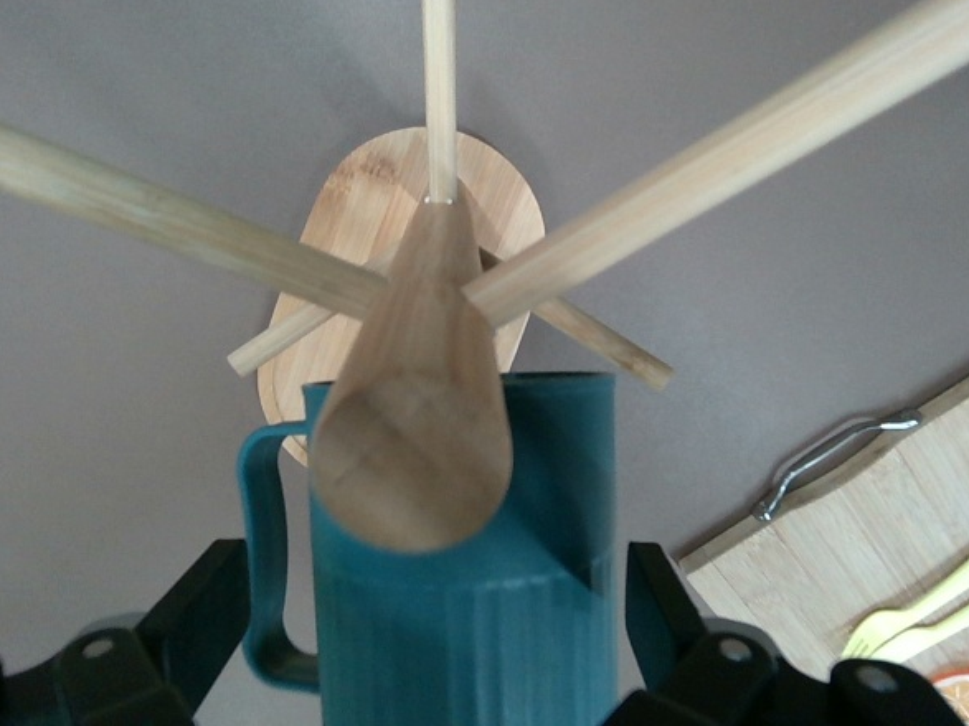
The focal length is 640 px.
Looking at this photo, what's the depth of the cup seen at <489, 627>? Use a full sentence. As far as I can tell, the cup seen at <489, 627> is 11.9 centimetres from the camera.
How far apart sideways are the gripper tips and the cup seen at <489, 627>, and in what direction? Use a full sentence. The lateral move that lines the hand up with the cup seen at <489, 627> is 1.3 centimetres to the right.
